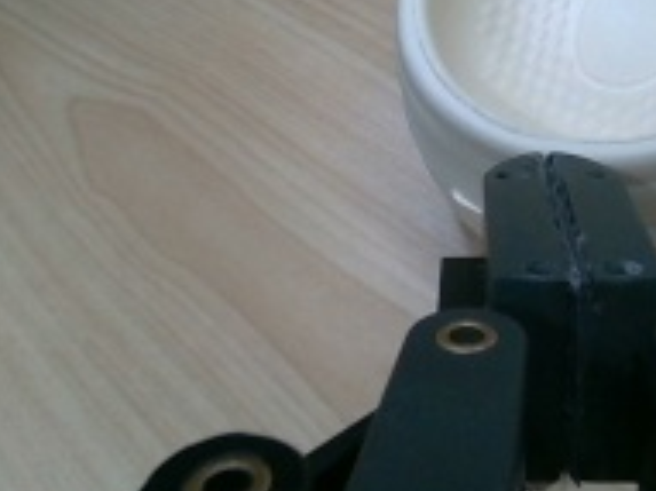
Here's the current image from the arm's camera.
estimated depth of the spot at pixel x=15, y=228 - 205mm
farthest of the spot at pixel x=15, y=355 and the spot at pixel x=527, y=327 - the spot at pixel x=15, y=355
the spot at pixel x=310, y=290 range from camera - 164mm
